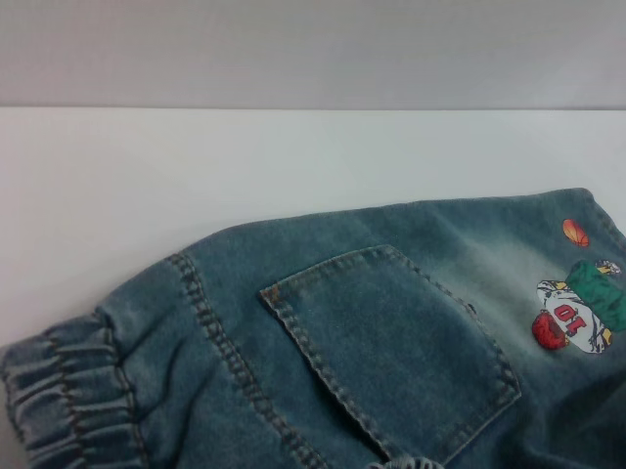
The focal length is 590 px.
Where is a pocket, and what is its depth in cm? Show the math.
Position in the image: (403, 352)
Endpoints: (326, 261), (474, 436)
Apparent size = sqrt((474 - 326)^2 + (436 - 261)^2) = 229 px
Real size ≈ 12.0 cm
Depth = focal length * real size / apparent size = 590 * 12.0 / 229 = 30.9 cm
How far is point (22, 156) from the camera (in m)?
0.304
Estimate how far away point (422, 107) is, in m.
0.511
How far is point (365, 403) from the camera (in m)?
0.293
